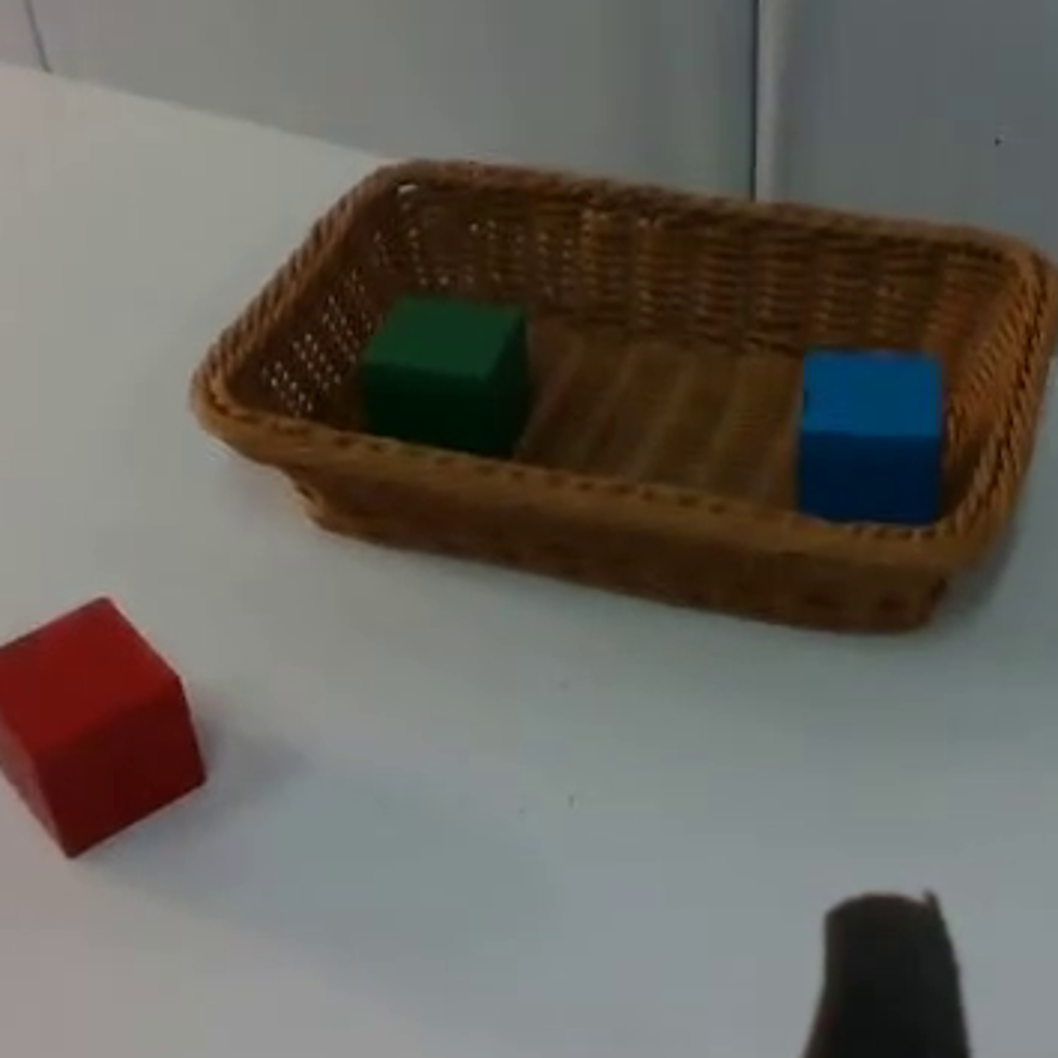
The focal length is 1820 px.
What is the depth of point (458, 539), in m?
0.657
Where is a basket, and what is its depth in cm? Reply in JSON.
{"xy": [679, 306], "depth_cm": 74.9}
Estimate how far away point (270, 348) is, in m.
0.672
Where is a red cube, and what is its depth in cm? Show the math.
Position in the image: (82, 703)
Opposite edges: (42, 629), (136, 816)
Size in pixels = sqrt((136 - 42)**2 + (816 - 629)**2) = 209 px
True size ~ 6.5 cm
Depth = focal length * true size / size in pixels = 1820 * 6.5 / 209 = 56.6 cm
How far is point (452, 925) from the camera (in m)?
0.547
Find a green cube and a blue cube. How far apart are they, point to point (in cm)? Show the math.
Green cube: pixel (446, 366), depth ~ 65.5 cm
Blue cube: pixel (871, 404), depth ~ 63.4 cm
Offset in the image plane ~ 15.2 cm
Depth offset = 65.5 - 63.4 = 2.1 cm
Total distance = sqrt(offset in the image plane**2 + depth offset**2) = sqrt(15.2**2 + 2.1**2) = 15.3 cm
